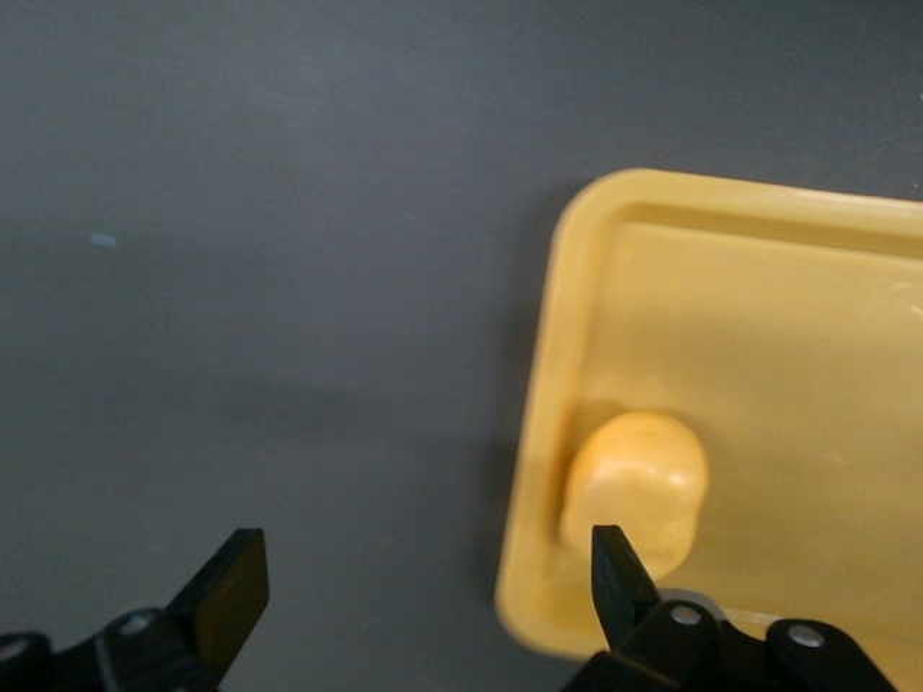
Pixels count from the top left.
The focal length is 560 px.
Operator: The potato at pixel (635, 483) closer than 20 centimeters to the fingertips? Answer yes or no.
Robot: Yes
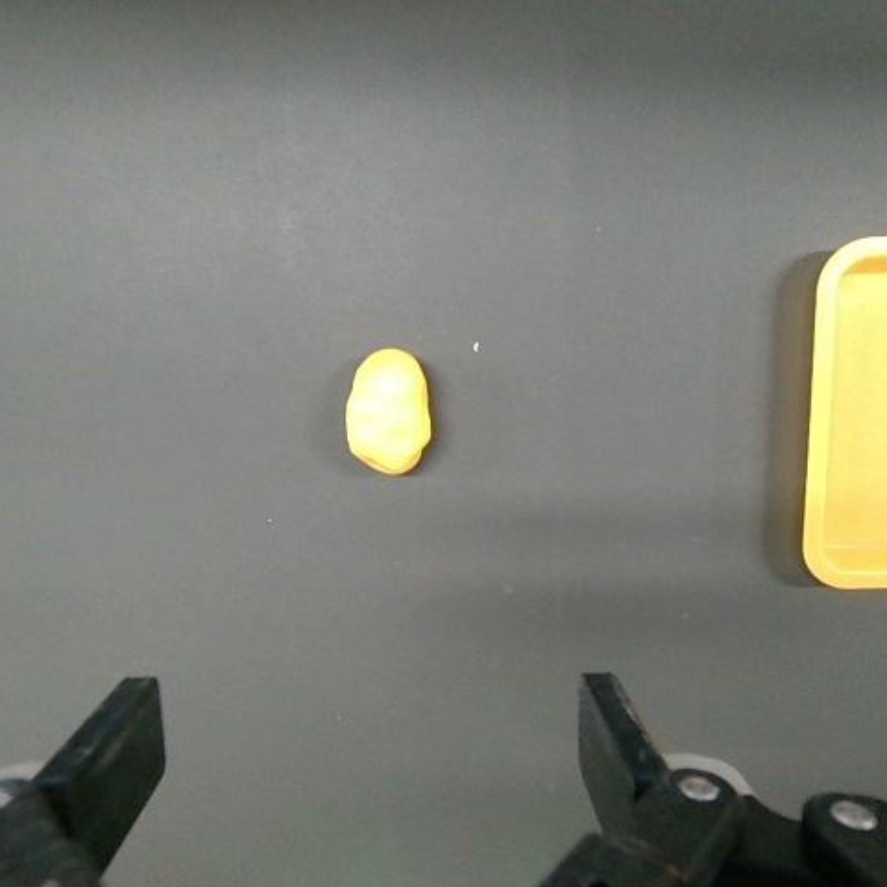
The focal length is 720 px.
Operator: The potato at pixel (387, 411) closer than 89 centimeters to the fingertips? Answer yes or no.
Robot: Yes
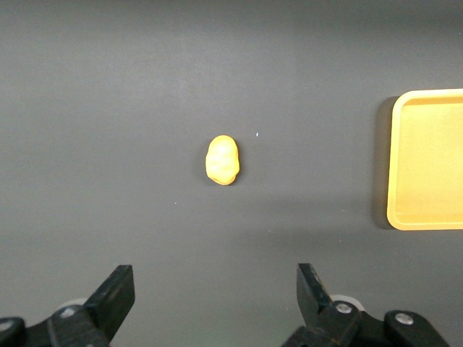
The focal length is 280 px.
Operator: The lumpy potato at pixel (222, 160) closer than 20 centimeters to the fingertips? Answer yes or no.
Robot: No
